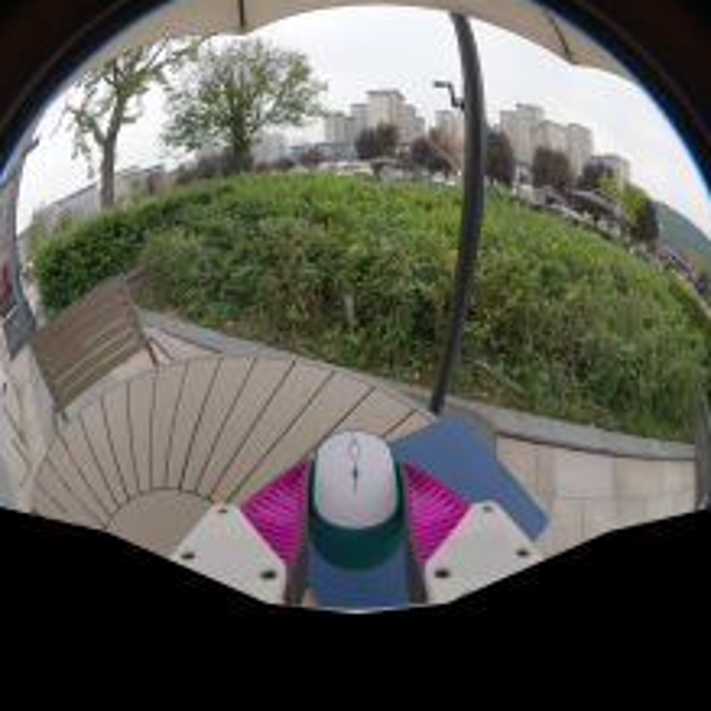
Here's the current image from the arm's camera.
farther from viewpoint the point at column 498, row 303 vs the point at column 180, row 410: point at column 498, row 303
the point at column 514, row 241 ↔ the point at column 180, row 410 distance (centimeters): 169
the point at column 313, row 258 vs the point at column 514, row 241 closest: point at column 514, row 241
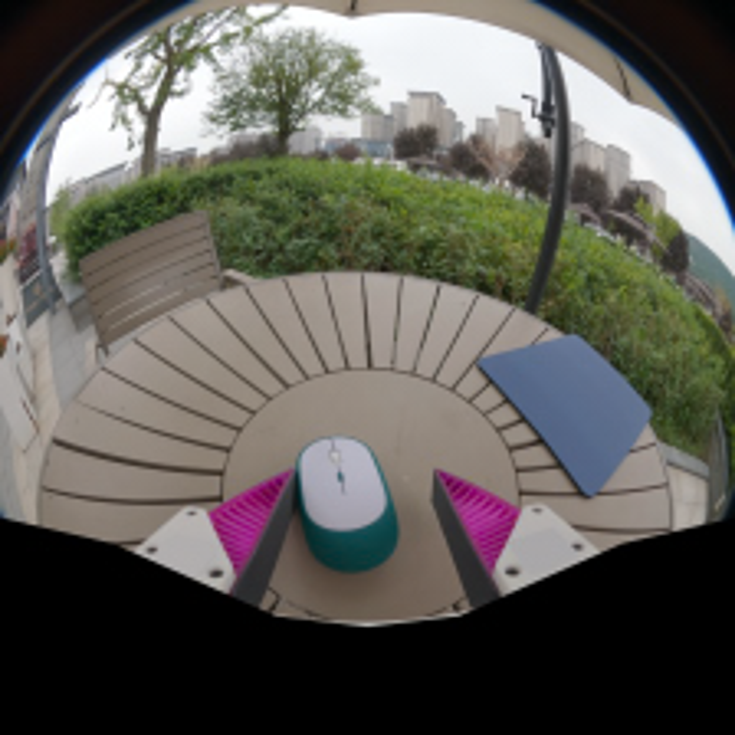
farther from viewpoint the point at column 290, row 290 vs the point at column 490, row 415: point at column 290, row 290
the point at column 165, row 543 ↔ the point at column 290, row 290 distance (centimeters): 43
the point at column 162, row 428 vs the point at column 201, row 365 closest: point at column 162, row 428
